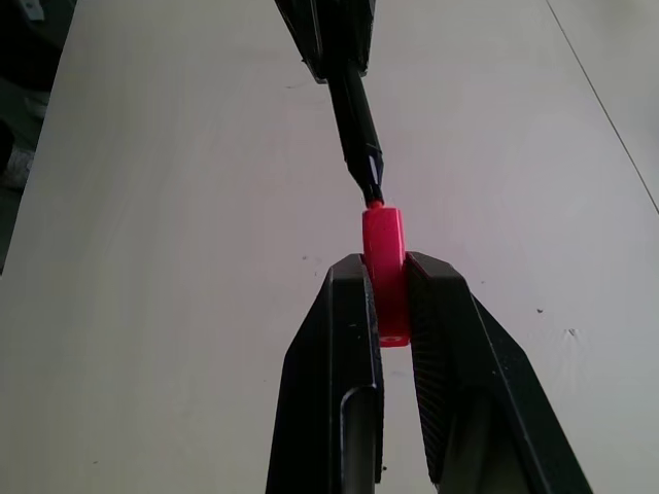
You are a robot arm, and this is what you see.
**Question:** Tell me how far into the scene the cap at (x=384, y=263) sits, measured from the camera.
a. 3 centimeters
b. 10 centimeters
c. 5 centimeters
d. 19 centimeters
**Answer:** b

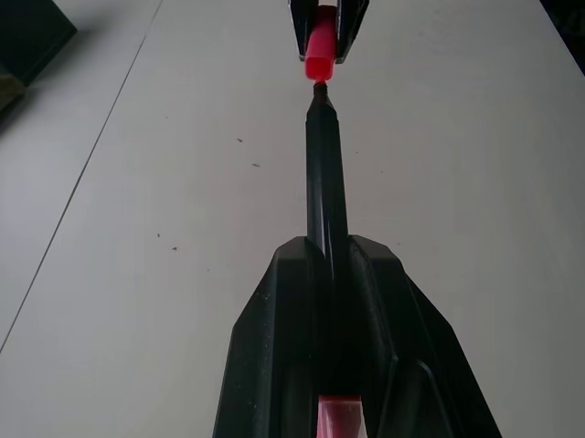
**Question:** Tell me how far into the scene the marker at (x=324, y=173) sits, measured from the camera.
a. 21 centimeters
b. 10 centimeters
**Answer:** b

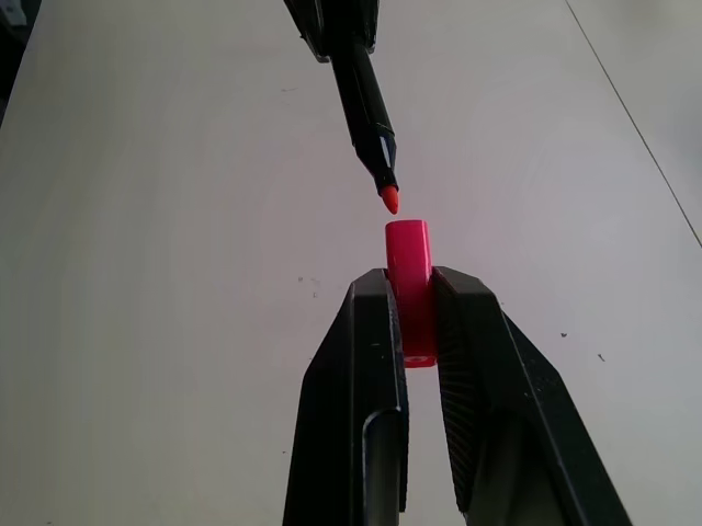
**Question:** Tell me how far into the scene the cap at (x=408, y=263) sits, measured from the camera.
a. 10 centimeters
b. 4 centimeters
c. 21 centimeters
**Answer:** a

